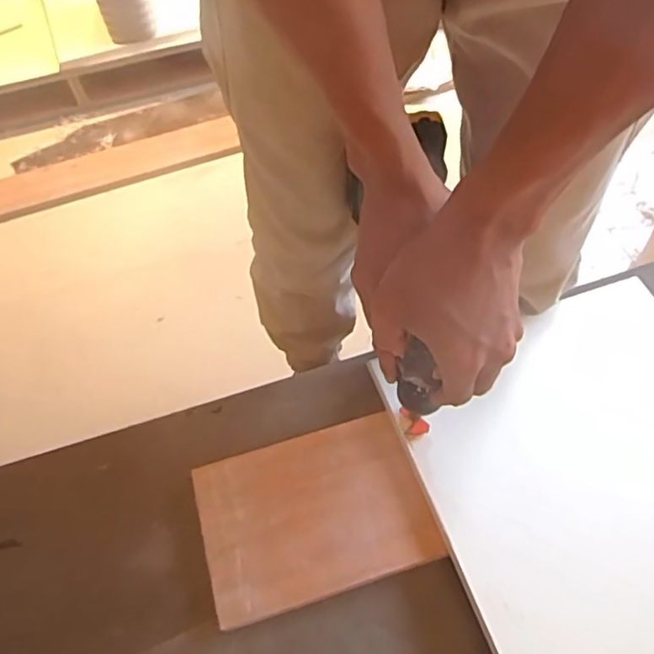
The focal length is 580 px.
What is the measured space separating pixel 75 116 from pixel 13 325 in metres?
0.570

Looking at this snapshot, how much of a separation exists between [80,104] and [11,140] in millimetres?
179

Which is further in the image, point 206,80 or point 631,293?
point 206,80

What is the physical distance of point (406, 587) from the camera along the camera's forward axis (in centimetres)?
53.5

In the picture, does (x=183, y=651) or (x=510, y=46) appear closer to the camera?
(x=510, y=46)

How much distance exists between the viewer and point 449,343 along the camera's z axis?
1.167 feet

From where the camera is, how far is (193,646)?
0.515 m

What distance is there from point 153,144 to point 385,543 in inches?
42.03

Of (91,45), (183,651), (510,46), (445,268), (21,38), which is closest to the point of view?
(445,268)

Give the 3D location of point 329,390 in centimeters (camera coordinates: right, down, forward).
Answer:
(0.3, 7.0, 64.5)

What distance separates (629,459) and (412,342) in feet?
1.117

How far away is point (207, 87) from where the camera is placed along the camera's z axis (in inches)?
55.90

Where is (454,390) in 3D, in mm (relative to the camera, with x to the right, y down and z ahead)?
(86, 43, 395)

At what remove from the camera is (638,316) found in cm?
64.9

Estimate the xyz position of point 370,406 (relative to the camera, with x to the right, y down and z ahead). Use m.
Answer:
(0.047, 0.084, 0.622)

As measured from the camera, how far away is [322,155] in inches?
19.21

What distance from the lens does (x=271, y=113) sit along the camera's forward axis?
458mm

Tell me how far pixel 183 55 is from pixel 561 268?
1.210 m

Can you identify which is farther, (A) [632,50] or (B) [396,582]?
(B) [396,582]

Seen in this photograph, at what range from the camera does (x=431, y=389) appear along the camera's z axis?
17.38 inches

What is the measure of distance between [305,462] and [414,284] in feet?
0.913

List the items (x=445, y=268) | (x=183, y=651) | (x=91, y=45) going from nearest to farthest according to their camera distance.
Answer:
1. (x=445, y=268)
2. (x=183, y=651)
3. (x=91, y=45)

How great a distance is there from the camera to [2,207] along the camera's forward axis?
1261mm
